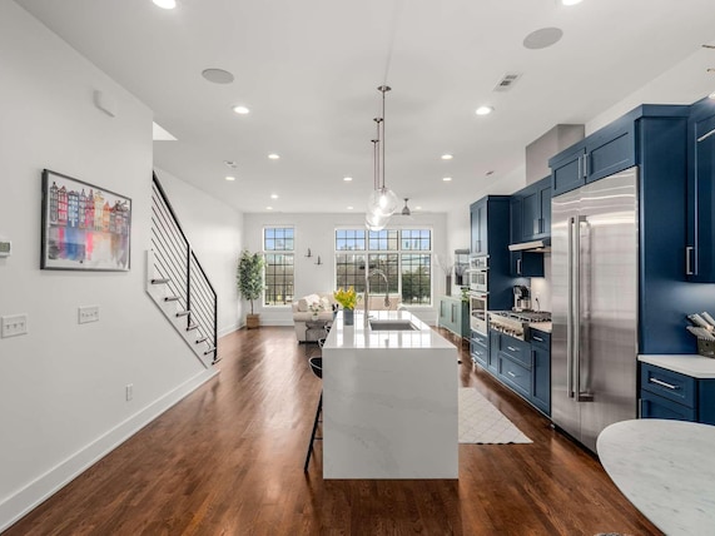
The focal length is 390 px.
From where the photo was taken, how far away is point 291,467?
2858mm

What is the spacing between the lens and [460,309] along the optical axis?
7.99m

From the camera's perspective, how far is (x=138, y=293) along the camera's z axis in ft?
11.9

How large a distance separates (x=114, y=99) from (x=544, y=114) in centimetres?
398

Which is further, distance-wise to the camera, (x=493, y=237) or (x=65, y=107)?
(x=493, y=237)

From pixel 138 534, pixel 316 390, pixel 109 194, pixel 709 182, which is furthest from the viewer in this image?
pixel 316 390

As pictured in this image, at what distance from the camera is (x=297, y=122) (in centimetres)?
416

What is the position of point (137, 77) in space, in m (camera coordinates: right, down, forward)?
(-1.81, -1.57, 3.18)

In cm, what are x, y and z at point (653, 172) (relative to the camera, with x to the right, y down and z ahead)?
(200, -65, 266)

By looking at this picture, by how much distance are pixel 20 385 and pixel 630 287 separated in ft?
13.1

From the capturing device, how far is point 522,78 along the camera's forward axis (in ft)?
10.6

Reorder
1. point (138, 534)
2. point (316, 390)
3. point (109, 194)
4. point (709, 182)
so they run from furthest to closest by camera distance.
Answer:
point (316, 390) > point (109, 194) > point (709, 182) > point (138, 534)

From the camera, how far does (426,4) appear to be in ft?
7.64

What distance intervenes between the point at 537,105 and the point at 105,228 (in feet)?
13.2

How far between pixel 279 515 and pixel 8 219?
2368mm

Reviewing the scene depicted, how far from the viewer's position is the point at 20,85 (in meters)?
2.36

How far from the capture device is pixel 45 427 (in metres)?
2.52

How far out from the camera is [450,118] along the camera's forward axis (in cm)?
409

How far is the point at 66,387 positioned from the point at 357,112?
11.0 ft

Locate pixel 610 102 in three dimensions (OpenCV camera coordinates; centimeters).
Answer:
(237, -155, 368)

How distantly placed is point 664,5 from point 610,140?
2.80ft

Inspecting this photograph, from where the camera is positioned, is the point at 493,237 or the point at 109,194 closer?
the point at 109,194

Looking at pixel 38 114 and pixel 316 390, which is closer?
pixel 38 114
